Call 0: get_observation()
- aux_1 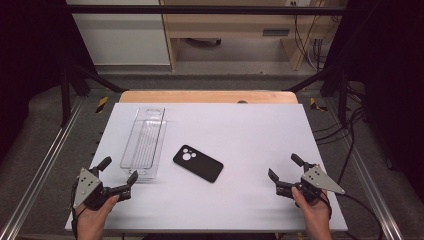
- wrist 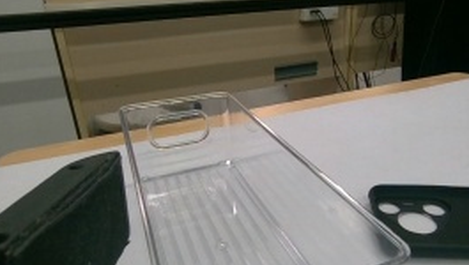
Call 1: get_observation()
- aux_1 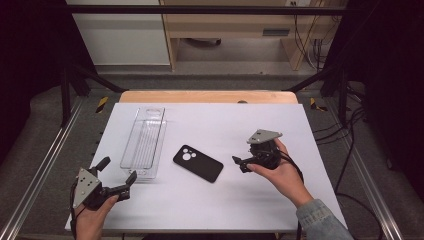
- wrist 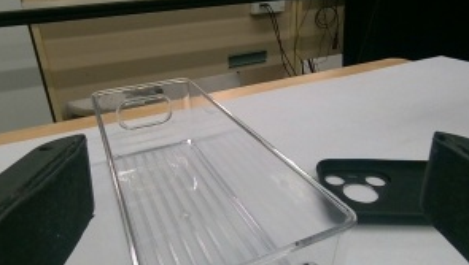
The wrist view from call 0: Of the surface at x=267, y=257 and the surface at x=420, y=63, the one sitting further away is the surface at x=420, y=63.
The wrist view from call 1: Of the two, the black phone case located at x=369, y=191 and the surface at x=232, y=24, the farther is the surface at x=232, y=24.
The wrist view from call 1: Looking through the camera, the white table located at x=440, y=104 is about 471 mm away.
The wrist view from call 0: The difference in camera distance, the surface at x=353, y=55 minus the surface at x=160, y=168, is 1359 mm.
